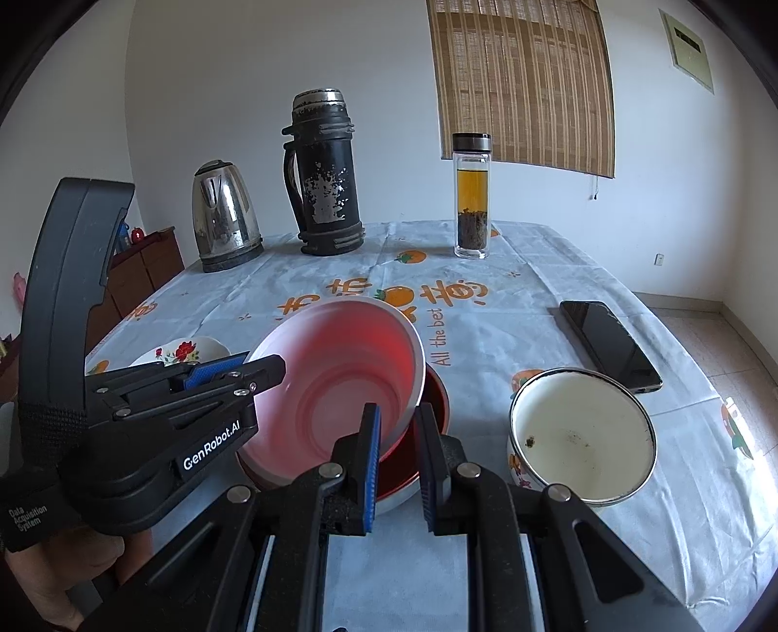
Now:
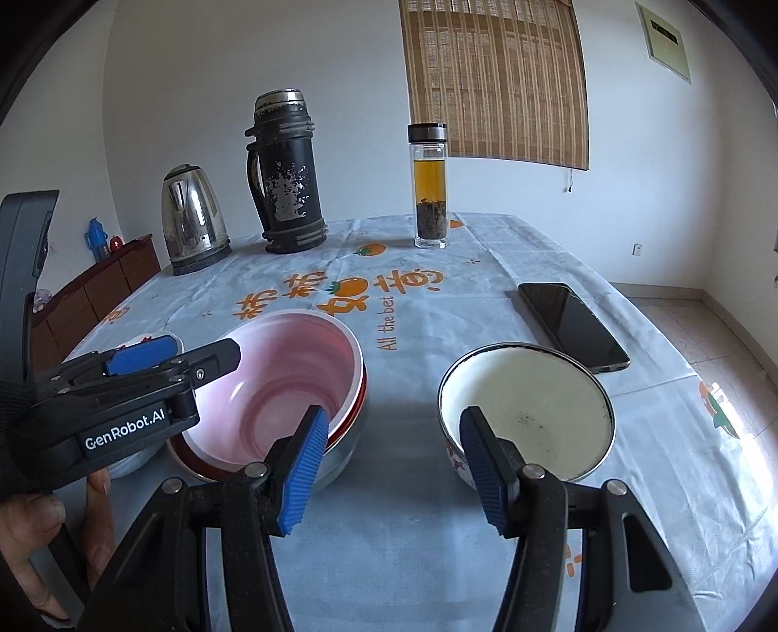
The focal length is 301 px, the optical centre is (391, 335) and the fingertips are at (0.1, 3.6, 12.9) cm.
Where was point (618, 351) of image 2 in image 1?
[652, 373]
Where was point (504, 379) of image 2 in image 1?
[561, 401]
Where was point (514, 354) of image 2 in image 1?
[571, 378]
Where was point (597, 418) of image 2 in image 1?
[641, 441]
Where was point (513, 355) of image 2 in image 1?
[570, 380]
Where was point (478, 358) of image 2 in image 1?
[540, 382]
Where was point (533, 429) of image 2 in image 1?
[580, 447]
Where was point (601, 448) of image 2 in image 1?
[644, 470]
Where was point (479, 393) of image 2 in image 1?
[537, 413]
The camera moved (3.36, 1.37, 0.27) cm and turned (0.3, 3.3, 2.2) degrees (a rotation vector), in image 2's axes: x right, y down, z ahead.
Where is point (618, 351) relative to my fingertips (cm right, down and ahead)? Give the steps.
Match in image 1: (652, 373)
Lens distortion: too large to triangulate
Estimated depth ≈ 22.0 cm
Right of the camera ≈ 21.0 cm
Down from the camera ≈ 1.4 cm
From the fingertips = (right, down, depth) - fingertips = (21.0, 1.4, 22.0) - (0.1, 3.6, 12.9) = (20.9, -2.2, 9.1) cm
Between the fingers? no
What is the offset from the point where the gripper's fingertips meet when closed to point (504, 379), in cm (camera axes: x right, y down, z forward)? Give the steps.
Match in image 1: (561, 401)
Lens distortion: too large to triangulate
Estimated depth ≈ 18.5 cm
Right of the camera ≈ 7.4 cm
Down from the camera ≈ 2.9 cm
From the fingertips = (right, down, depth) - fingertips = (7.4, 2.9, 18.5) - (0.1, 3.6, 12.9) = (7.3, -0.7, 5.6) cm
Between the fingers? no
